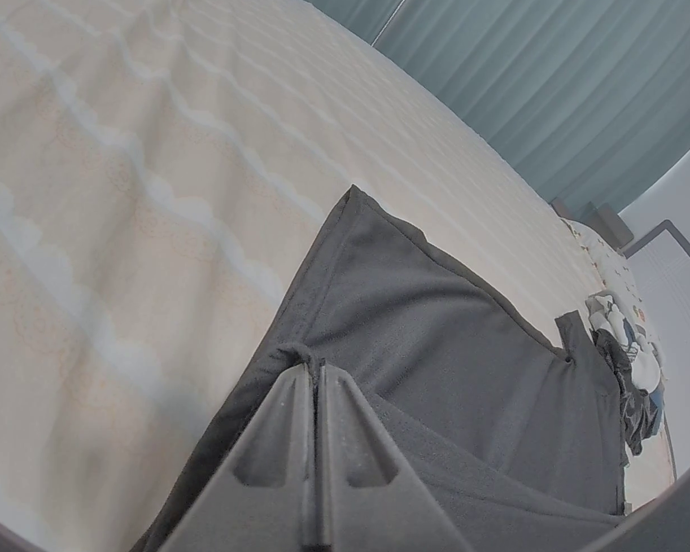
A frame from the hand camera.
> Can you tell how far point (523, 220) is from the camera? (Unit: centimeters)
Depth: 63.5 centimeters.
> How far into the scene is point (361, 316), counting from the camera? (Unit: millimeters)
181 millimeters, roughly.
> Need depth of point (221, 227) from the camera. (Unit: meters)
Close to 0.155 meters.
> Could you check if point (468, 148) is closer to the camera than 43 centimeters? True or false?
false
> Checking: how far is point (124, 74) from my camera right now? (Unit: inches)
Maybe 6.2 inches.
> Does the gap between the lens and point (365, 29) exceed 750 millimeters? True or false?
true
